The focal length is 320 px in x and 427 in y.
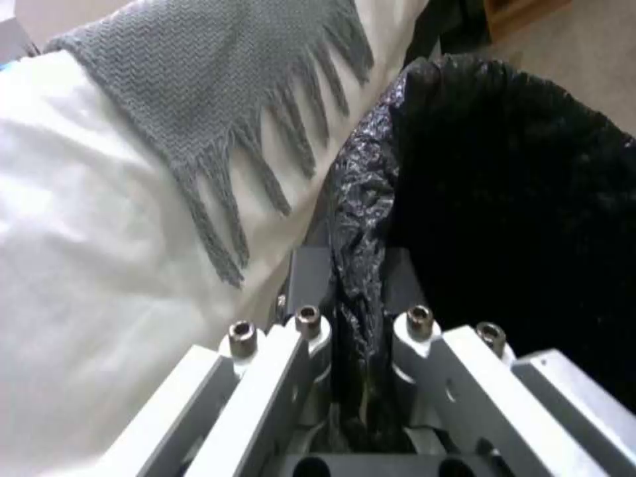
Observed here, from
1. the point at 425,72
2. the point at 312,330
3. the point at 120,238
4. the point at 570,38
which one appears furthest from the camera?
the point at 570,38

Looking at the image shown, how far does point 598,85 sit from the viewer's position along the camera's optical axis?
77.9 cm

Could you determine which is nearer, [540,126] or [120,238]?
[540,126]

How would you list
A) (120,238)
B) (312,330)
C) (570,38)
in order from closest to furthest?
(312,330) < (120,238) < (570,38)

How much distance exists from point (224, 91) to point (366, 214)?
279mm

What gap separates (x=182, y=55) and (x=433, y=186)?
0.270 metres

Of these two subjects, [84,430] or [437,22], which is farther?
[437,22]

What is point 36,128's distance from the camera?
23.6cm

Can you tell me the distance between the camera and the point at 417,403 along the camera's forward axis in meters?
0.093

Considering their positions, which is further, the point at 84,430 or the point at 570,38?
the point at 570,38

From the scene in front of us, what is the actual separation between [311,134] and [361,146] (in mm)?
302

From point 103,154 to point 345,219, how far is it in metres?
0.236

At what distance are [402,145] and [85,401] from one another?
245 millimetres

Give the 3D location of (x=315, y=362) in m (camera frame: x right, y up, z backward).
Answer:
(-0.001, -0.026, -0.092)

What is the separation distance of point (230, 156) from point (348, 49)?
0.267 metres

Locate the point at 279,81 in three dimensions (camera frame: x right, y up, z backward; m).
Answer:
(-0.049, 0.147, -0.393)

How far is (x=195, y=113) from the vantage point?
1.022 ft

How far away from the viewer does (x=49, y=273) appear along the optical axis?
22.2 centimetres

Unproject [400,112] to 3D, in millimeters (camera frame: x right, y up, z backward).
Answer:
(33, 39, -131)

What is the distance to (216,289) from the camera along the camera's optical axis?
291 millimetres

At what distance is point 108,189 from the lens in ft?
0.831

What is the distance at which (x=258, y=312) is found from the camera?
34.2cm

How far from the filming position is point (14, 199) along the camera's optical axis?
0.221 metres
